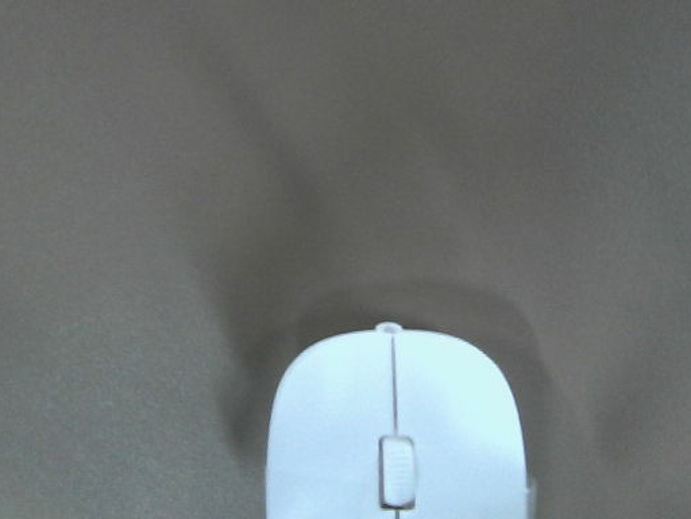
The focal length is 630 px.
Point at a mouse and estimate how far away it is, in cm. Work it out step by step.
Location: (394, 421)
Edges: (270, 420), (518, 420)
Size in the image = 518 − 270 = 248 px
Physical size ≈ 5.5 cm
Distance = focal length × physical size ÷ size in the image = 630 × 5.5 ÷ 248 = 14.0 cm
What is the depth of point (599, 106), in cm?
14.4
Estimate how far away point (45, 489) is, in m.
0.16
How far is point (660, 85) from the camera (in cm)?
14.3
